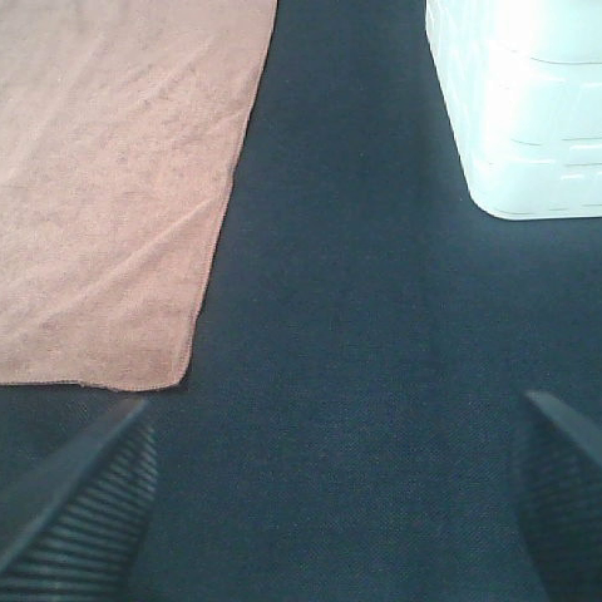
By how much should the gripper move forward to bring its tips level with the white box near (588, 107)?
A: 304 mm
B: 165 mm
=> A
sideways + vertical offset from gripper axis to the white box
A: 169 mm to the left, 32 mm up
B: 169 mm to the right, 32 mm up
C: 169 mm to the right, 32 mm down
D: 169 mm to the left, 32 mm down
=> B
